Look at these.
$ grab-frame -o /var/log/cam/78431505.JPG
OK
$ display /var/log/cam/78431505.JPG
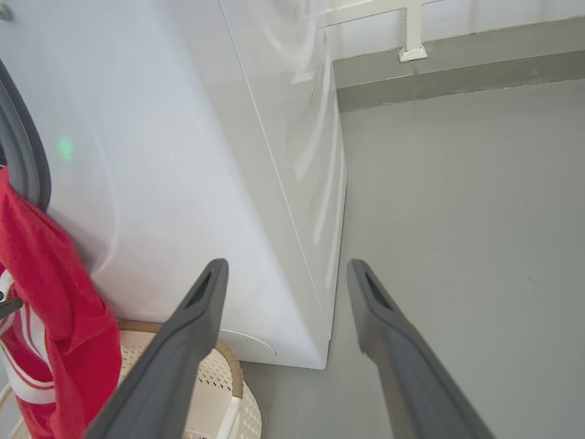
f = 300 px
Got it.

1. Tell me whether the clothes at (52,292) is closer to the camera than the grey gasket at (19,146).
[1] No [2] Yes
1
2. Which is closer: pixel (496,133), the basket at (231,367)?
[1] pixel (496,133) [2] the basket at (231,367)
2
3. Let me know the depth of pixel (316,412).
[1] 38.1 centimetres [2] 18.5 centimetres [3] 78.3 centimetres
1
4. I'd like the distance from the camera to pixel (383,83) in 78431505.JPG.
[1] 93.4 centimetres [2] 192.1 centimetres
1
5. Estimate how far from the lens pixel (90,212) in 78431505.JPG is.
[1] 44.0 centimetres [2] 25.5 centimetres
2
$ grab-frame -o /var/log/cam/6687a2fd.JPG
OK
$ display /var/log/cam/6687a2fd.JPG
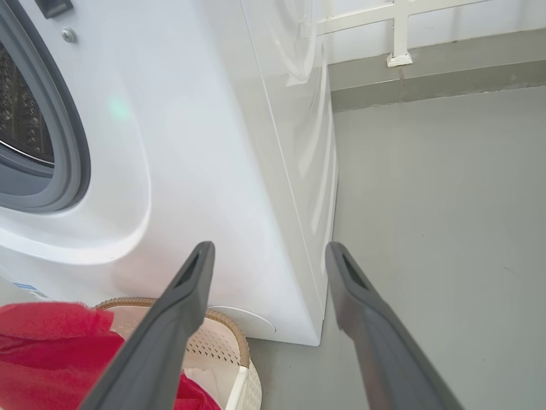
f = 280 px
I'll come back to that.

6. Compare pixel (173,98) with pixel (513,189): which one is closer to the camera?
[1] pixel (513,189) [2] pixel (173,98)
2
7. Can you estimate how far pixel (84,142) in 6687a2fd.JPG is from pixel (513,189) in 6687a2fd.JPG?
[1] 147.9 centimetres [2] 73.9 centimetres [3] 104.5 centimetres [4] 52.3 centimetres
2
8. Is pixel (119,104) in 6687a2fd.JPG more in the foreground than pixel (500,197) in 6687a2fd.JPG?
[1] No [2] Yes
2
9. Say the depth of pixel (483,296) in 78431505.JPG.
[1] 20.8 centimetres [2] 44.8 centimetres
2
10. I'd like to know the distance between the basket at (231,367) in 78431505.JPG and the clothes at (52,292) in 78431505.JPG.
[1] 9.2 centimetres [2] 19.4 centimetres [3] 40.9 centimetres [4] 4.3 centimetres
2
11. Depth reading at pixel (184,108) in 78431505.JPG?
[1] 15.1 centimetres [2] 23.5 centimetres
1
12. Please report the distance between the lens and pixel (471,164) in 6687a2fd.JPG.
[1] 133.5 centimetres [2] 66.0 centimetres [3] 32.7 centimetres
2
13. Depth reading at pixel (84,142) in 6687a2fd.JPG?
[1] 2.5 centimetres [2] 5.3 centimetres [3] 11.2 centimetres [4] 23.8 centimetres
4
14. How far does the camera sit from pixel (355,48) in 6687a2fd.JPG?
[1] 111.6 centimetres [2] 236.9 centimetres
1
